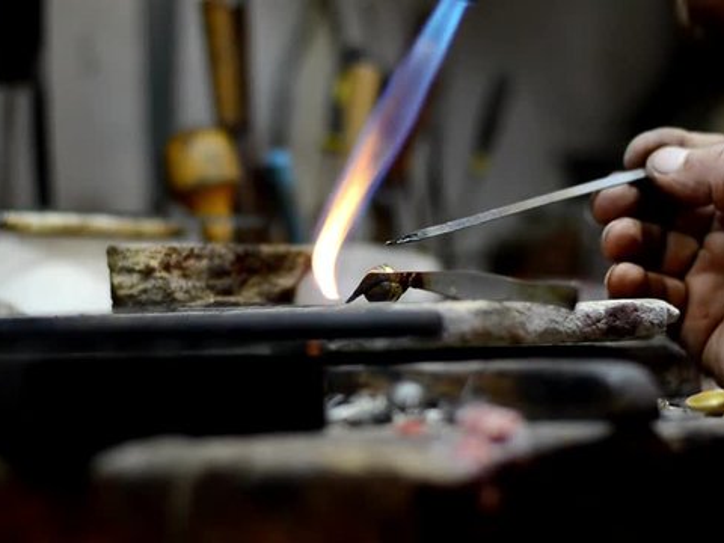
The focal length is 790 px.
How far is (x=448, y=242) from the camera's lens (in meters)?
4.47

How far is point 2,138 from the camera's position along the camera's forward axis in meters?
2.77

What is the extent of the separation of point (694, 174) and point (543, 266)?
2916 millimetres

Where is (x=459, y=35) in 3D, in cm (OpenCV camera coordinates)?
(55, -133, 447)

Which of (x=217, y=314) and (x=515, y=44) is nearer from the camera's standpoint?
(x=217, y=314)

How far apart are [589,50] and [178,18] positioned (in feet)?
8.49

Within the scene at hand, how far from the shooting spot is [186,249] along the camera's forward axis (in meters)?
1.23

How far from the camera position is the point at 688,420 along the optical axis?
37.1 inches

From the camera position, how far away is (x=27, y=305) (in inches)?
80.8

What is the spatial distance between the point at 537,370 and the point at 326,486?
12.1 inches

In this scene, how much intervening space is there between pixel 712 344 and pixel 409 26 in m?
3.14

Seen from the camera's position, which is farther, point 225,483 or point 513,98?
point 513,98

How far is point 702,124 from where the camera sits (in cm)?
439

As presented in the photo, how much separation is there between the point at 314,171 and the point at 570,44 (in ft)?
6.47

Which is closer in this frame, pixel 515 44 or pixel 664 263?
pixel 664 263

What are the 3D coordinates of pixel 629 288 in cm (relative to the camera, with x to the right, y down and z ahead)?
(52, 3, 155)

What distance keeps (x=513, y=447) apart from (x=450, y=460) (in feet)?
0.25

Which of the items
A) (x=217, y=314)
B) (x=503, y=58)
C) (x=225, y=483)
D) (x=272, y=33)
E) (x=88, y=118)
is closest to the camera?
(x=225, y=483)

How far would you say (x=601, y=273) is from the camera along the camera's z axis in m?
4.48

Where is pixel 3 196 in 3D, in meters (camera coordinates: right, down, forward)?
(-1.27, -0.26, 2.77)

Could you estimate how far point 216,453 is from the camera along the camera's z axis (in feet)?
2.27

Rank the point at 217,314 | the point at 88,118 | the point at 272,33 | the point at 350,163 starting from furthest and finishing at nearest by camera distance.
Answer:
the point at 272,33, the point at 88,118, the point at 350,163, the point at 217,314

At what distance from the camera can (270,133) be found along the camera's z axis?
3826 mm
